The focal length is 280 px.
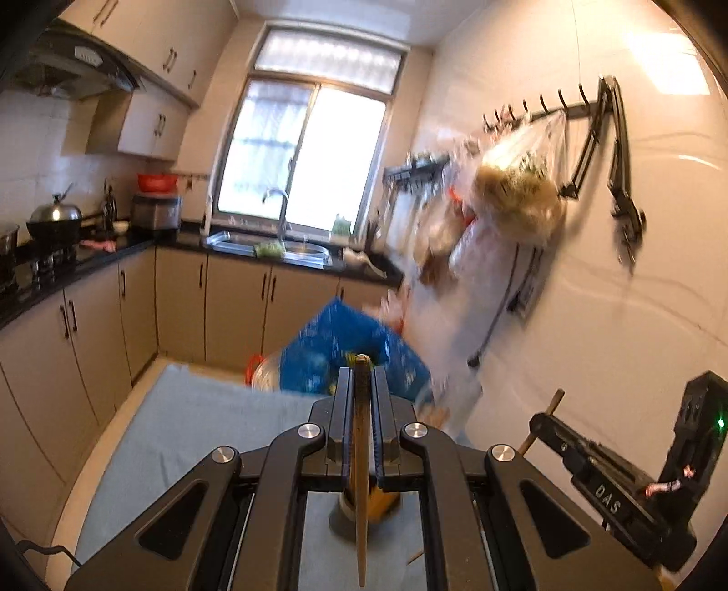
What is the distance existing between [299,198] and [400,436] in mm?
2030

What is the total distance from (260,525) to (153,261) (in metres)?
1.671

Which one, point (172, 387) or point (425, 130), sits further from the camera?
point (425, 130)

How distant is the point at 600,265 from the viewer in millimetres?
413

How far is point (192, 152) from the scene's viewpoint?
4.949 ft

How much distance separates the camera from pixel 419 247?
1126 mm

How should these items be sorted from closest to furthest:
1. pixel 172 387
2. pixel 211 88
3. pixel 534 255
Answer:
1. pixel 172 387
2. pixel 534 255
3. pixel 211 88

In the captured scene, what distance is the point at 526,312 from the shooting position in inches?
24.16

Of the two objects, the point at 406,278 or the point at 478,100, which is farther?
the point at 406,278

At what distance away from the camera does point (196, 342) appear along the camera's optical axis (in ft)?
4.843

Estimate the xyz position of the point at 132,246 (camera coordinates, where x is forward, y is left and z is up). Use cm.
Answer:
(99.9, 111.8, 27.8)

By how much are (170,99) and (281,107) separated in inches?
33.29

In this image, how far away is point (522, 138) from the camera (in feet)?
1.607

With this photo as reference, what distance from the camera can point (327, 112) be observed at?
1.696m

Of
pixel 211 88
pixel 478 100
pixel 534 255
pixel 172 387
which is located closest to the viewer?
pixel 172 387

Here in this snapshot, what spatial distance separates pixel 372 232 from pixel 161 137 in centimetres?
160.6

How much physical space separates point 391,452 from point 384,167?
2.014 m

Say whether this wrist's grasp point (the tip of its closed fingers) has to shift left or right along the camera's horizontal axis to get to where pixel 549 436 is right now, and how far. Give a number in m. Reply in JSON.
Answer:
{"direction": "right", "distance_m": 0.134}

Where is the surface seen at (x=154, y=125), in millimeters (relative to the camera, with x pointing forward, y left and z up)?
(1051, 1234, 1056)

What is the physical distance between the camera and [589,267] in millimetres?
440

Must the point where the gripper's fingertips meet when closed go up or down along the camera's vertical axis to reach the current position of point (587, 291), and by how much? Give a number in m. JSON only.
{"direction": "up", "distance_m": 0.060}

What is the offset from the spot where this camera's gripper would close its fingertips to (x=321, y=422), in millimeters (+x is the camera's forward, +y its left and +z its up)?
(-43, 14, -5)

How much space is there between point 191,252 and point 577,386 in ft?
5.453

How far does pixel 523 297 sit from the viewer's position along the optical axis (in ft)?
2.059

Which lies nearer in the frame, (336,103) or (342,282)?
(342,282)

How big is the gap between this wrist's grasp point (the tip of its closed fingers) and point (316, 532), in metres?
0.342

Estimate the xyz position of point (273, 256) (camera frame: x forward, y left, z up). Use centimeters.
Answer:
(140.2, 46.6, 24.7)
